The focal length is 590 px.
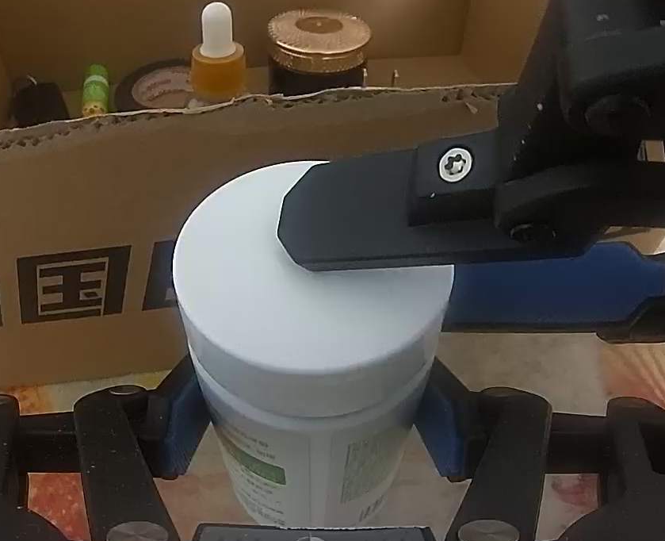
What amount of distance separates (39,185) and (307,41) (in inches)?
7.70

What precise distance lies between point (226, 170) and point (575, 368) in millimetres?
158

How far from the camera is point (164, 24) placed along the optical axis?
312 millimetres

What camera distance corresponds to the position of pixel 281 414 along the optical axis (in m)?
0.098

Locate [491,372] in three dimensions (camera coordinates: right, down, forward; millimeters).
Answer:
(60, 39, 217)

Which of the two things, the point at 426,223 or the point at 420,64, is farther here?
the point at 420,64

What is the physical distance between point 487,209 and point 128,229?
0.343 feet

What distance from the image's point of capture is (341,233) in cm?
9.3

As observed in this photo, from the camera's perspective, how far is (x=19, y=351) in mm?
176

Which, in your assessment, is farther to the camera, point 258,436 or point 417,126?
point 417,126

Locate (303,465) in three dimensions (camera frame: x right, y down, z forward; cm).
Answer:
(-0.5, 3.8, 11.1)

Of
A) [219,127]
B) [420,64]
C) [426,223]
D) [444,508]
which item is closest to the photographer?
[426,223]

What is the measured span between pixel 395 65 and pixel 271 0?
92mm

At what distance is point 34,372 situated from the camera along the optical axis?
0.187 m

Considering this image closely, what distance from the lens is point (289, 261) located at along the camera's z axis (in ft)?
0.329

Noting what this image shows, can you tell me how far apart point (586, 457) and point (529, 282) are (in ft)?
0.134

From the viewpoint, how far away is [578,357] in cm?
22.3

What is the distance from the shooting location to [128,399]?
100 mm

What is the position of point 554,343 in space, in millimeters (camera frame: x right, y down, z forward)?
(89, 30, 228)

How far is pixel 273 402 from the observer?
95mm

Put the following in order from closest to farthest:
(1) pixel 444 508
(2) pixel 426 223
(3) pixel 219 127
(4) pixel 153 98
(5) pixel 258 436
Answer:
(2) pixel 426 223, (5) pixel 258 436, (3) pixel 219 127, (1) pixel 444 508, (4) pixel 153 98

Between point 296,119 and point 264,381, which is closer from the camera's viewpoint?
point 264,381

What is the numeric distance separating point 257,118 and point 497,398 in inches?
3.15
